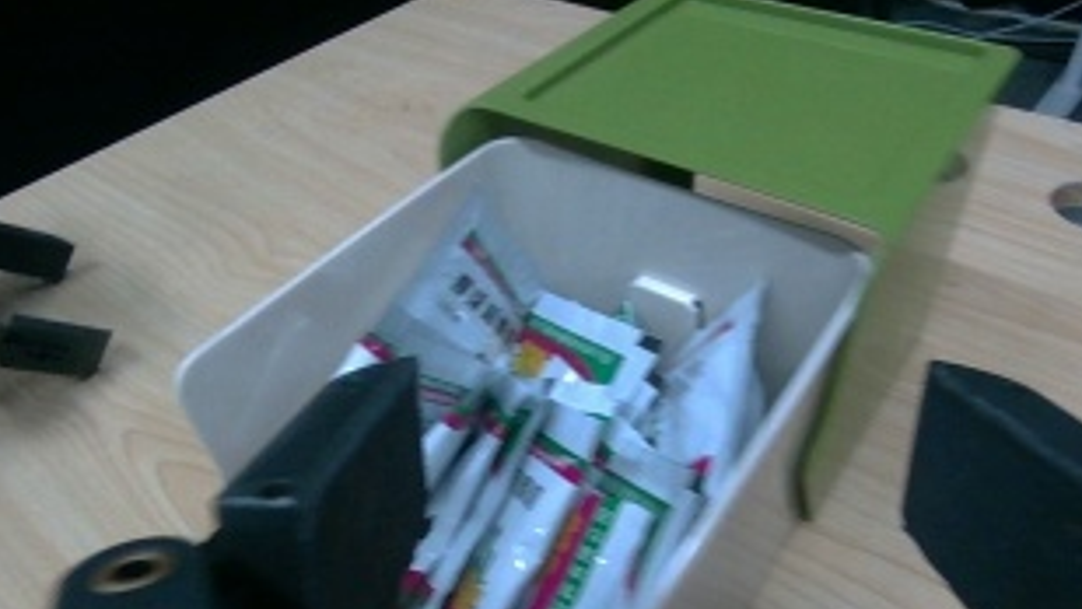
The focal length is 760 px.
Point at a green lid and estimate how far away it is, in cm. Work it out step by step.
Position in the image: (810, 106)
Opposite edges: (525, 67), (960, 141)
Size in the image = sqrt((960 - 525)^2 + (141 - 67)^2) = 441 px
Real size: about 13.9 cm
Depth = focal length * real size / size in the image = 760 * 13.9 / 441 = 24.0 cm
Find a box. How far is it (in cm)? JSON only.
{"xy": [611, 225], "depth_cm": 25.2}
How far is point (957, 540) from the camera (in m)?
0.089
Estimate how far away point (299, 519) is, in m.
0.064
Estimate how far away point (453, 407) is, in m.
0.221
